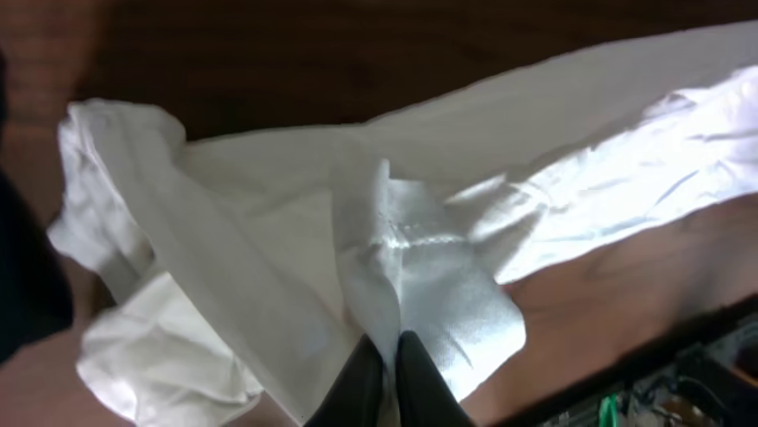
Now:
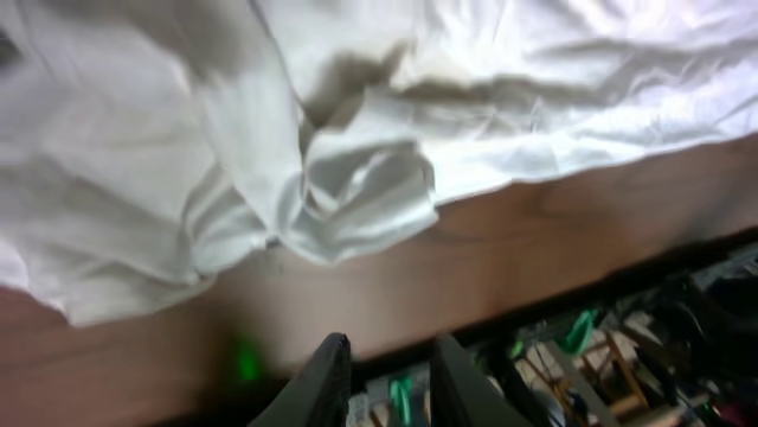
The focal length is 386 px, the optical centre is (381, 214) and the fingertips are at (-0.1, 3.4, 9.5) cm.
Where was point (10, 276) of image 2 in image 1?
[125, 411]
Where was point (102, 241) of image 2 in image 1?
[185, 376]
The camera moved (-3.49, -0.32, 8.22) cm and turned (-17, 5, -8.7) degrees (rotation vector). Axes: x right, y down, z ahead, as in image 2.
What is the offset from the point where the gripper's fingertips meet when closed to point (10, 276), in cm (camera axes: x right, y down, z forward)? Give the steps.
Match in image 1: (125, 411)
Lens distortion: small
Without the rotation = (125, 411) rotated by (17, -5, 8.7) degrees = (81, 250)
Disparity in x = 81 - 10 = 71 px
Pixels from centre = 81 - 381 = -300 px
Depth = (focal length × move right - pixels from centre × move ahead) / disparity = (386 × (-3.49) - (-300) × 8.22) / 71 = (-1347.14 - (-2466)) / 71 = 1118.86 / 71 = 15.8 cm
Right of the camera ≈ -15.4 cm
Down from the camera ≈ 2.6 cm
From the fingertips = (right, down, depth) - fingertips = (-15.4, 2.6, 15.8) - (-0.1, 3.4, 9.5) = (-15.3, -0.8, 6.3) cm
Between the fingers? no
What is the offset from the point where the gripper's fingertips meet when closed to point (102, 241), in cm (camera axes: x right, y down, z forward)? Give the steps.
Match in image 1: (185, 376)
Lens distortion: small
Without the rotation = (185, 376) rotated by (17, -5, 8.7) degrees = (141, 225)
Disparity in x = 141 - 102 = 39 px
Pixels from centre = 141 - 381 = -240 px
Depth = (focal length × move right - pixels from centre × move ahead) / disparity = (386 × (-3.49) - (-240) × 8.22) / 39 = (-1347.14 - (-1972.8)) / 39 = 625.66 / 39 = 16.0 cm
Right of the camera ≈ -11.8 cm
Down from the camera ≈ 1.1 cm
From the fingertips = (right, down, depth) - fingertips = (-11.8, 1.1, 16.0) - (-0.1, 3.4, 9.5) = (-11.7, -2.3, 6.5) cm
Between the fingers? no
